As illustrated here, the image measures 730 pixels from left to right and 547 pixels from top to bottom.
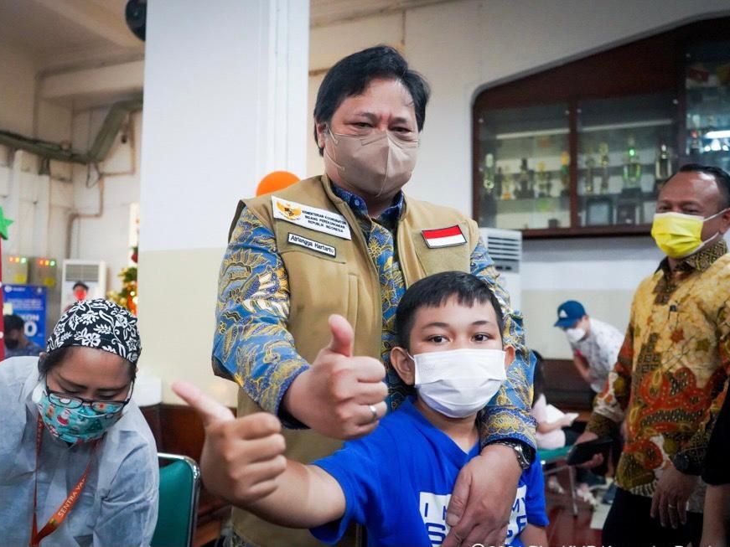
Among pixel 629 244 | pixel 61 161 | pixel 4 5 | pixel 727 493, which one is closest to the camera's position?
pixel 727 493

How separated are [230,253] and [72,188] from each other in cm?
733

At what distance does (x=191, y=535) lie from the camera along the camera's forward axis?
170 centimetres

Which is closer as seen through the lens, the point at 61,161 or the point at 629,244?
the point at 629,244

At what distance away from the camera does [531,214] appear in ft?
16.1

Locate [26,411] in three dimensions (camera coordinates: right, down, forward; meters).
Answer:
(-0.84, 0.34, 1.50)

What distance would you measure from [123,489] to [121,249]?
20.6 ft

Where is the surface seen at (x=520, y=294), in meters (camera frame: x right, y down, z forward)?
(1.25, 0.17, 4.89)

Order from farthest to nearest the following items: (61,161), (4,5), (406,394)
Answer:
(61,161) > (4,5) > (406,394)

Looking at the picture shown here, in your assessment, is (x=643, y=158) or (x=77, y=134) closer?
(x=643, y=158)

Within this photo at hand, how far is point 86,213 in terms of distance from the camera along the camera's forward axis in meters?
7.49

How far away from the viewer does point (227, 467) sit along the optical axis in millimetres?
643

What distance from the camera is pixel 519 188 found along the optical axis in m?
4.94

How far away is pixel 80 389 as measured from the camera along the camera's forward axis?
144 centimetres

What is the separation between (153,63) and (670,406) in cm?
282

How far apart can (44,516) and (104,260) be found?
6311 mm

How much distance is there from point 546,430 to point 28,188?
6.26m

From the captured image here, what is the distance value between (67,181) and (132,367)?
22.4 feet

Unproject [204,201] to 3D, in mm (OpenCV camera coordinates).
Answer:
(-795, -358, 3008)

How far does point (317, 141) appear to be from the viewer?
4.09 ft

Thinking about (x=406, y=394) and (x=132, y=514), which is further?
(x=132, y=514)

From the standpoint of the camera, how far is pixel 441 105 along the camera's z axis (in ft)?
16.2

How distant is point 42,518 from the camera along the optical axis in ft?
4.90
